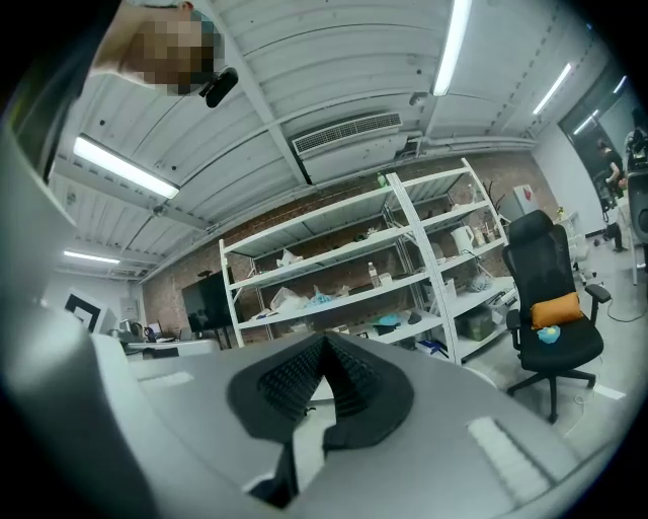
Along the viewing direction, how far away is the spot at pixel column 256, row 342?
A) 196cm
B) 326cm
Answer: A
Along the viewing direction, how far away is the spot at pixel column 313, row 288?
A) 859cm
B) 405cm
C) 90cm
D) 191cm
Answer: D
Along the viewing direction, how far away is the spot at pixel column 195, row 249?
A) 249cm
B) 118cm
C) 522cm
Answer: A
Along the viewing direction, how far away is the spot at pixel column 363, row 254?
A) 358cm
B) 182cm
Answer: B
